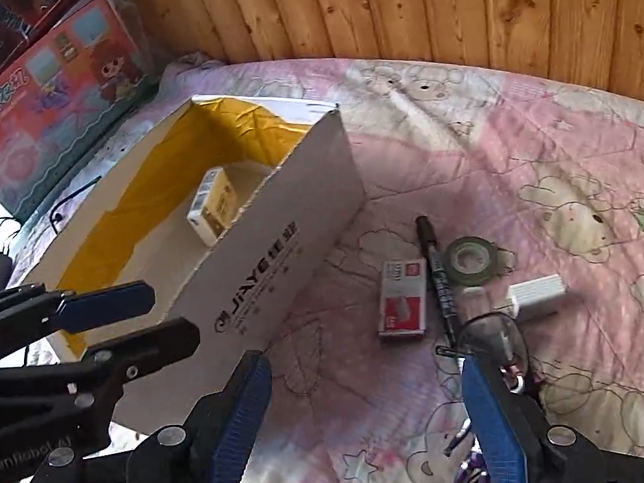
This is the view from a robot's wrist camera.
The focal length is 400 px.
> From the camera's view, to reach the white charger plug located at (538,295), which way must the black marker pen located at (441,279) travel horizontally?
Right
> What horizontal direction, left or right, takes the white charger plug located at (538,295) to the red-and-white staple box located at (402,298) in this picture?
Left
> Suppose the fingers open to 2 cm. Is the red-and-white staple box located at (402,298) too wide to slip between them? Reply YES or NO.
YES
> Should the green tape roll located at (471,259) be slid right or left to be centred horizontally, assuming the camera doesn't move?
Left
